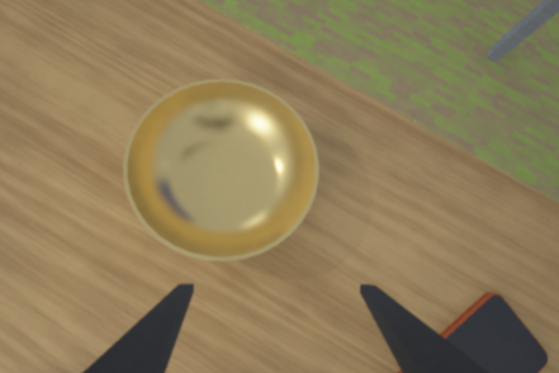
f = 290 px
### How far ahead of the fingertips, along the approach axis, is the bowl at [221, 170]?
13.6 cm.

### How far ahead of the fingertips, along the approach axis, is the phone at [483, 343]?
7.2 cm.

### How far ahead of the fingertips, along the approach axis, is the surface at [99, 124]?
15.4 cm.

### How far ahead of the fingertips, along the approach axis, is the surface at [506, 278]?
10.9 cm.

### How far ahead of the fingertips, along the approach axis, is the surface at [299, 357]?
6.3 cm.

